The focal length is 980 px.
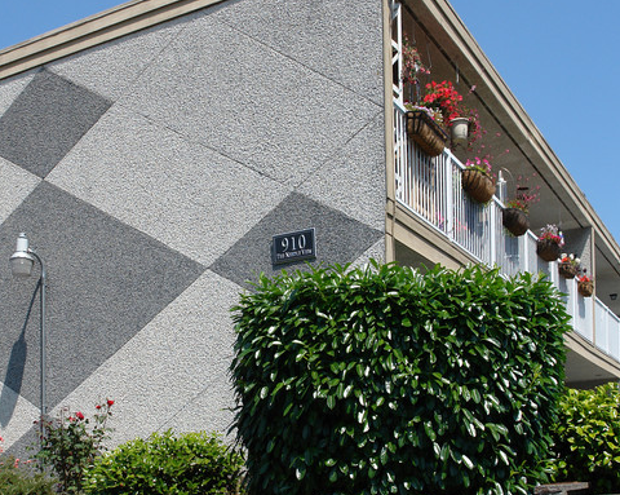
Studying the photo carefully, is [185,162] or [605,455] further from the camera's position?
[185,162]

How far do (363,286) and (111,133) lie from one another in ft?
14.9

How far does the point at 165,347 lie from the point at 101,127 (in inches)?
108

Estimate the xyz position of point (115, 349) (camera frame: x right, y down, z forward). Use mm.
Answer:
(-2114, 1111, 10609)

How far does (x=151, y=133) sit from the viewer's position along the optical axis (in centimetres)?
1080

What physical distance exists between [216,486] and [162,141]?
381cm

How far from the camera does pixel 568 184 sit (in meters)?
16.9

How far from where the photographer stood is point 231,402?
9.70m

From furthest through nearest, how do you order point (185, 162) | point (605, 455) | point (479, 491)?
point (185, 162), point (605, 455), point (479, 491)

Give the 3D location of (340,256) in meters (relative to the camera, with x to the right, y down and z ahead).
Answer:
(0.28, 0.08, 9.38)

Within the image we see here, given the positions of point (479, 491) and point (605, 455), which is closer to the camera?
point (479, 491)

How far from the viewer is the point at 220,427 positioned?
9693 millimetres

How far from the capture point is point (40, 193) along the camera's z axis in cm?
1149

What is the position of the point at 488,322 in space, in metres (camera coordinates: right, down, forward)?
(1.37, 0.57, 7.75)

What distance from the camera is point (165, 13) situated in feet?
35.5

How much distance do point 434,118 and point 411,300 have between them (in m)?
3.24

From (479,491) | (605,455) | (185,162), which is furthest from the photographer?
(185,162)

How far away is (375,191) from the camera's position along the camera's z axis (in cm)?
927

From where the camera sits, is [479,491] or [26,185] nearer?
[479,491]

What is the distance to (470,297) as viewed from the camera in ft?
25.4

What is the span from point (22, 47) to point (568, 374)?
39.9ft

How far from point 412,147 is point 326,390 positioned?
11.6 ft

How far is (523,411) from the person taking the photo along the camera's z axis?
785cm
